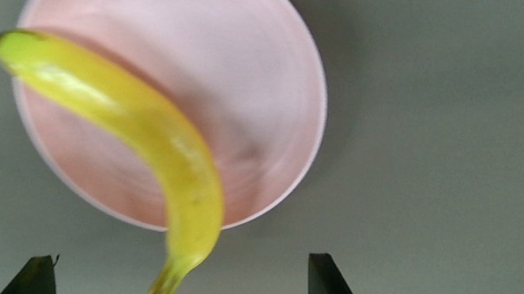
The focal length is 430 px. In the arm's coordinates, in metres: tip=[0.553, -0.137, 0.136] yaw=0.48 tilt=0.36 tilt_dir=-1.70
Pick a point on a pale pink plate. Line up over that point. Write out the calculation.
Pale pink plate: at (171, 7)
Spot straight below the gripper: (234, 117)
Error right in the image ≈ -0.040 m
Error up in the image ≈ 0.071 m
Image right, in the arm's axes = (cos(yaw), sin(yaw)) = (cos(0.48), sin(0.48)) = (0.887, 0.462)
Image up, in the arm's axes = (-sin(yaw), cos(yaw)) = (-0.462, 0.887)
Move = error right × image right + error up × image up = -0.040 × (0.887, 0.462) + 0.071 × (-0.462, 0.887) = (-0.068, 0.044) m
Goal = tip + move = (0.553, -0.137) + (-0.068, 0.044) = (0.485, -0.093) m
Distance to move = √((-0.068)² + 0.044²) = 0.081 m
Lined up before the move (within 0.02 m)? 0.081 ≥ 0.02, so no
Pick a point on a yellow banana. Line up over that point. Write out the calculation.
Yellow banana: at (86, 82)
Spot straight below the gripper: (234, 117)
Error right in the image ≈ -0.080 m
Error up in the image ≈ 0.034 m
Image right, in the arm's axes = (cos(yaw), sin(yaw)) = (cos(0.48), sin(0.48)) = (0.887, 0.462)
Image up, in the arm's axes = (-sin(yaw), cos(yaw)) = (-0.462, 0.887)
Move = error right × image right + error up × image up = -0.080 × (0.887, 0.462) + 0.034 × (-0.462, 0.887) = (-0.087, -0.007) m
Goal = tip + move = (0.553, -0.137) + (-0.087, -0.007) = (0.466, -0.144) m
Distance to move = √((-0.087)² + (-0.007)²) = 0.087 m
Lined up before the move (within 0.02 m)? 0.087 ≥ 0.02, so no
